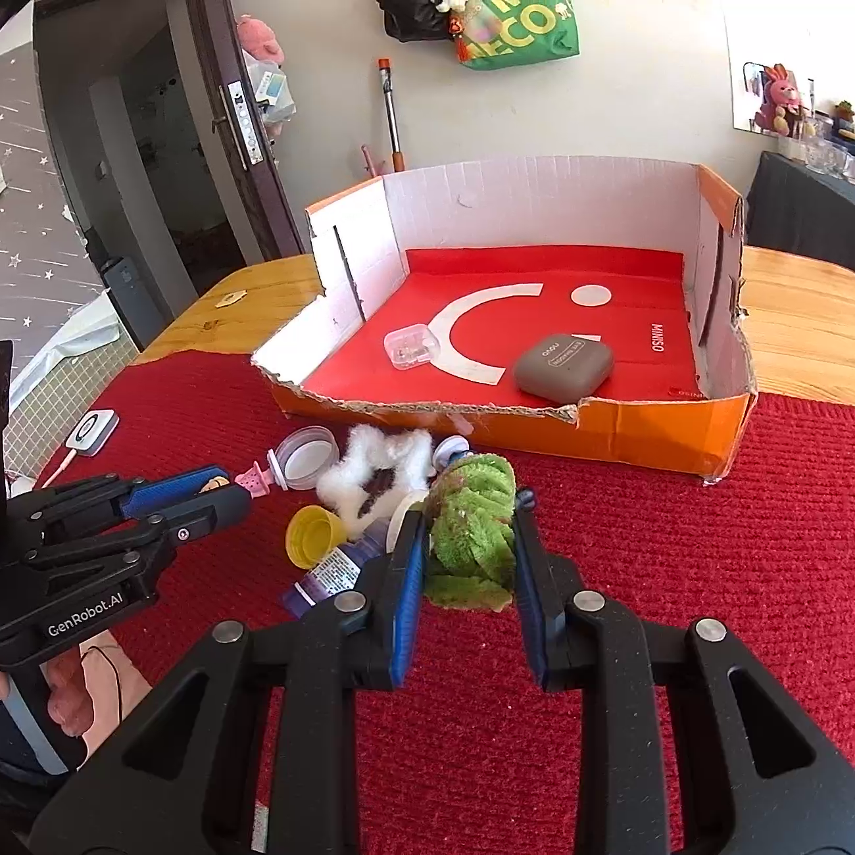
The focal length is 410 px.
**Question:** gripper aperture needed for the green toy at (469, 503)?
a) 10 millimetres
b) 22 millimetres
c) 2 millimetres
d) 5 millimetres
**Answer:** b

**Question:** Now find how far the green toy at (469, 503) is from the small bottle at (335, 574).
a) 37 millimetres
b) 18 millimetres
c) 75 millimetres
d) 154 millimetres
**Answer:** c

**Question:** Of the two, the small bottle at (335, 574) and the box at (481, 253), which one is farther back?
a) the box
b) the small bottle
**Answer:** a

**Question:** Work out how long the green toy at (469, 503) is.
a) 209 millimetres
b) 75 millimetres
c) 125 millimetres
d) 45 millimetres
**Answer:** d

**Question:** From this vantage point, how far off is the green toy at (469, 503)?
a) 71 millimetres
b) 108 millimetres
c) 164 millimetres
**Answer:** b

